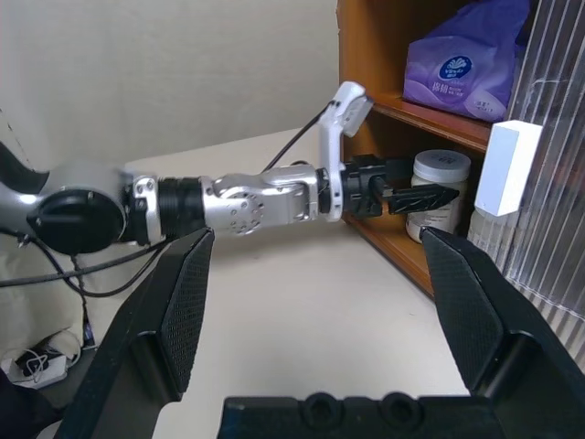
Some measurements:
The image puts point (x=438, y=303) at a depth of 9.9 cm.
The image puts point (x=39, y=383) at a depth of 94.6 cm.
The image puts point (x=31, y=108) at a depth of 79.9 cm.
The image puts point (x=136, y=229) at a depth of 29.7 cm.
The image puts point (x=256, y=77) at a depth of 89.8 cm.
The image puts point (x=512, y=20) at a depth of 24.2 cm.
